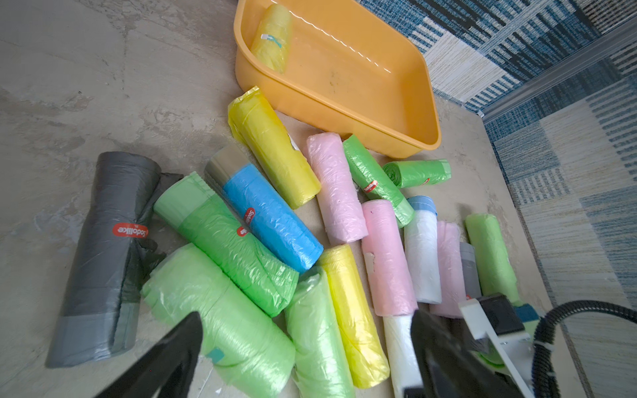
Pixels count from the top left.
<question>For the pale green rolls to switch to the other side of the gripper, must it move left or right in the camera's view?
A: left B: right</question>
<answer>B: right</answer>
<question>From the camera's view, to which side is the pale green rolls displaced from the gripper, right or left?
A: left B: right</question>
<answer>A: left</answer>
